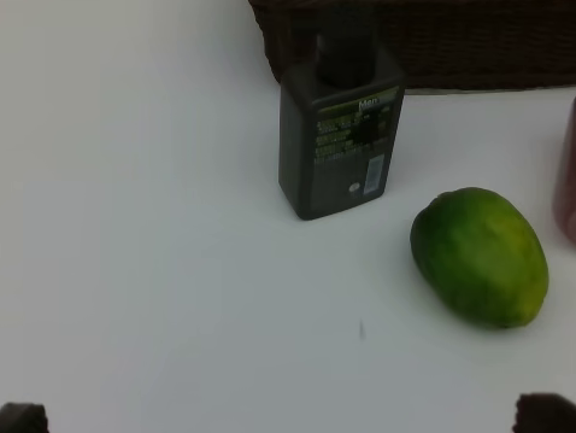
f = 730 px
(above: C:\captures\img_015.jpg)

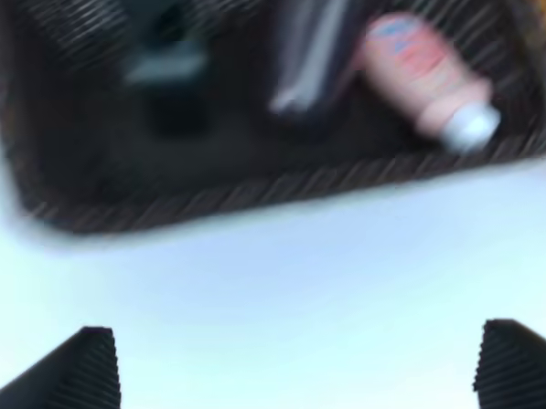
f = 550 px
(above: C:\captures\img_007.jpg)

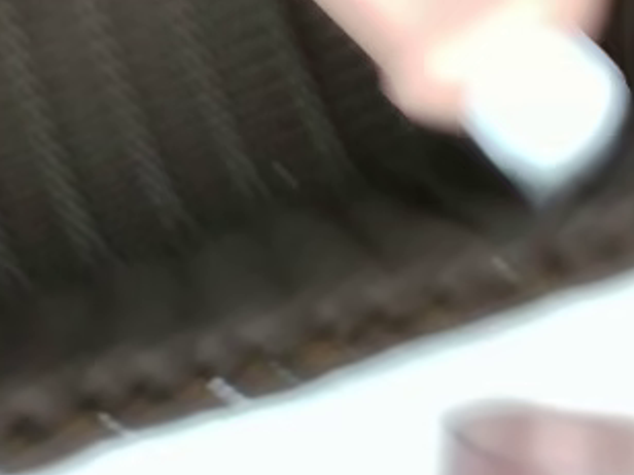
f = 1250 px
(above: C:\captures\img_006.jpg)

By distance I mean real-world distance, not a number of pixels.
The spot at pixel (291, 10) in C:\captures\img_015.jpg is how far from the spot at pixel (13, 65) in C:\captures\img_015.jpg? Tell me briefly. Around 0.212 meters.
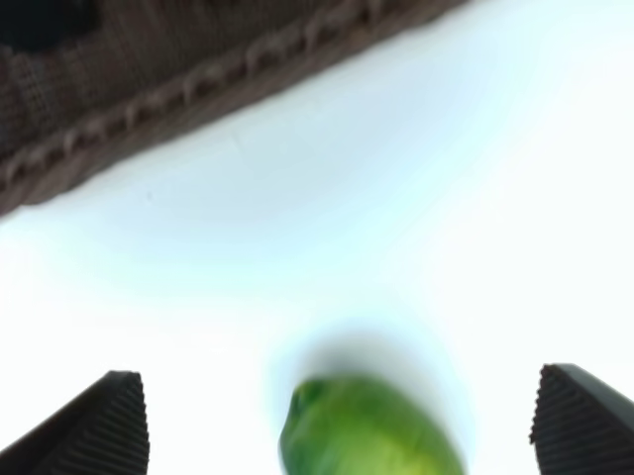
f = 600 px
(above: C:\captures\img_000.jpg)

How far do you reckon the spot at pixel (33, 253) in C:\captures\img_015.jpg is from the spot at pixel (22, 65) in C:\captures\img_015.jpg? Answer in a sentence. That's roughly 0.167 meters.
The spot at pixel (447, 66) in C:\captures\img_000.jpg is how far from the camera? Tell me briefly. About 0.223 meters.
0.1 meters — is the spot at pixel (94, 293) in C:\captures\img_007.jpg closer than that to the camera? No.
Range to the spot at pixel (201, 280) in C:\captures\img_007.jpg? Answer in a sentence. It's roughly 0.297 meters from the lens.
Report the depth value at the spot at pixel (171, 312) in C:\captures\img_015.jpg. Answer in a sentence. That's 0.362 meters.
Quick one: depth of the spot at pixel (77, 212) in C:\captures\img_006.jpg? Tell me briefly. Maybe 0.332 meters.
